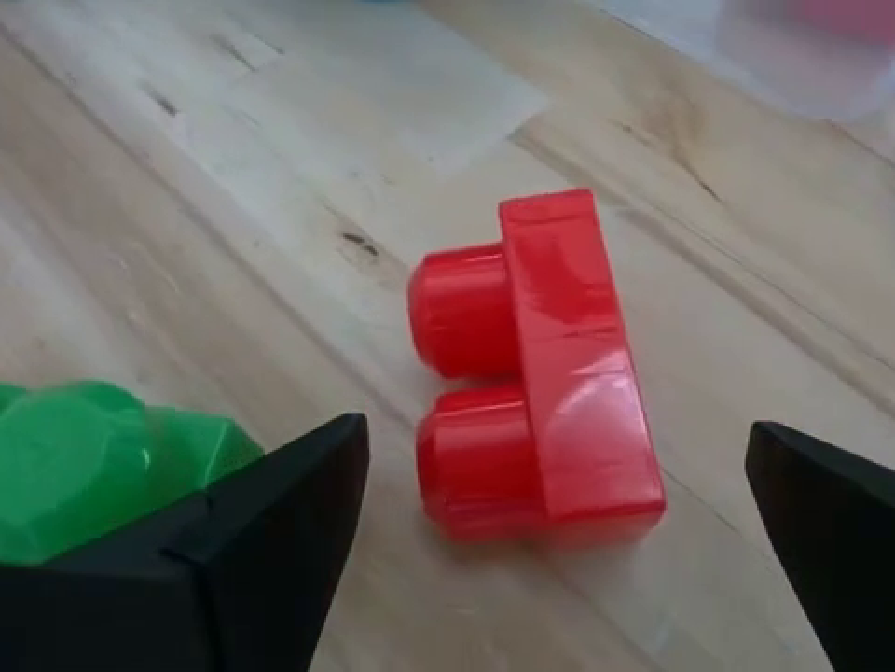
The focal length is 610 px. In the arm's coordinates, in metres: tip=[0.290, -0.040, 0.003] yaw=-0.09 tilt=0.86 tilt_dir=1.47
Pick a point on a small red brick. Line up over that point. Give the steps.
Small red brick: at (541, 394)
Spot straight below the gripper: (563, 440)
Offset right in the image ≈ -0.005 m
Offset up in the image ≈ 0.003 m
Image right, in the arm's axes = (cos(yaw), sin(yaw)) = (cos(-0.09), sin(-0.09)) = (0.996, -0.090)
Image up, in the arm's axes = (-sin(yaw), cos(yaw)) = (0.090, 0.996)
Move = offset right × image right + offset up × image up = -0.005 × (0.996, -0.090) + 0.003 × (0.090, 0.996) = (-0.005, 0.003) m
Target = tip + move = (0.290, -0.040) + (-0.005, 0.003) = (0.285, -0.037) m
Length of the move = √((-0.005)² + 0.003²) = 0.006 m
Lined up before moving (within 0.02 m)? 0.006 < 0.02, so yes
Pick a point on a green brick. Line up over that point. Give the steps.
Green brick: at (38, 469)
Spot straight below the gripper: (563, 440)
Offset right in the image ≈ -0.075 m
Offset up in the image ≈ -0.013 m
Image right, in the arm's axes = (cos(yaw), sin(yaw)) = (cos(-0.09), sin(-0.09)) = (0.996, -0.090)
Image up, in the arm's axes = (-sin(yaw), cos(yaw)) = (0.090, 0.996)
Move = offset right × image right + offset up × image up = -0.075 × (0.996, -0.090) + (-0.013) × (0.090, 0.996) = (-0.076, -0.006) m
Target = tip + move = (0.290, -0.040) + (-0.076, -0.006) = (0.214, -0.046) m
Length of the move = √((-0.076)² + (-0.006)²) = 0.076 m
Lined up before moving (within 0.02 m)? 0.076 ≥ 0.02, so no
